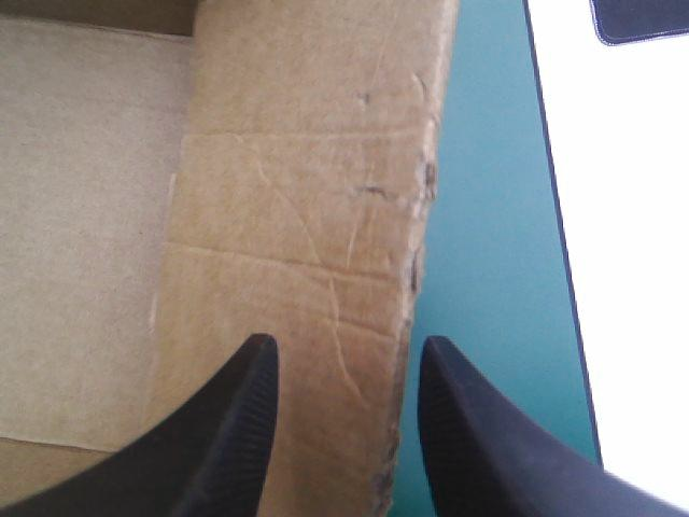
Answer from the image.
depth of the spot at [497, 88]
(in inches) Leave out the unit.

9.5

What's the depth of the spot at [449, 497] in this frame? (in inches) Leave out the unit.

3.7

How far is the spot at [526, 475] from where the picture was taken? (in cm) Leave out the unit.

6.9

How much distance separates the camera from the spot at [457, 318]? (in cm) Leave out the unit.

23.6

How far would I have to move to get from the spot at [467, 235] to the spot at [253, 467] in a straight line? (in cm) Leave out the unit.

16.3

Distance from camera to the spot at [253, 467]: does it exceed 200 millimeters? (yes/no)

No.

